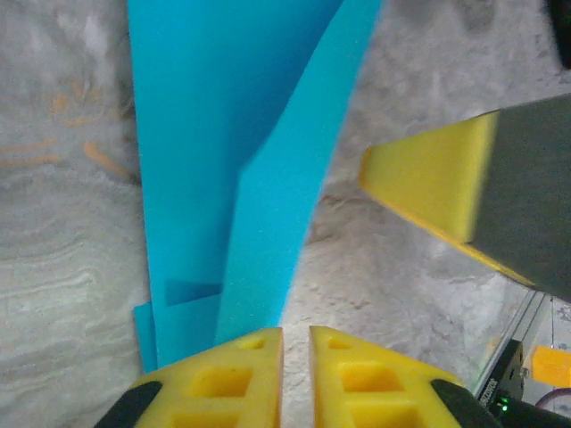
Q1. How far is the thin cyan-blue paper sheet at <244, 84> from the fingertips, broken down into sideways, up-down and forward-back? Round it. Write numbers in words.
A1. Left two centimetres / up six centimetres / forward five centimetres.

